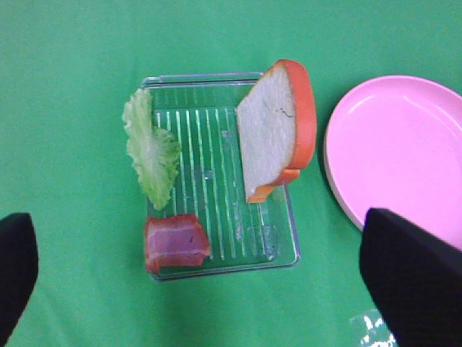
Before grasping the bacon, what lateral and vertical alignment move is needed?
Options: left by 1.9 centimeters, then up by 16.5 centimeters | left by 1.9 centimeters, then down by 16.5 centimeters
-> left by 1.9 centimeters, then down by 16.5 centimeters
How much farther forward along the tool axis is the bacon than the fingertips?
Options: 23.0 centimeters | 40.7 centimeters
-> 23.0 centimeters
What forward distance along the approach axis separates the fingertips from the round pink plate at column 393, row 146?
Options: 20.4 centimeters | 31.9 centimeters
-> 31.9 centimeters
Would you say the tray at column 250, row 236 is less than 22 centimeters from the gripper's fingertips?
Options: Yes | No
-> No
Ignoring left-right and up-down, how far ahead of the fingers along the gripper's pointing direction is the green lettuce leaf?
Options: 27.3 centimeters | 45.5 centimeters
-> 27.3 centimeters
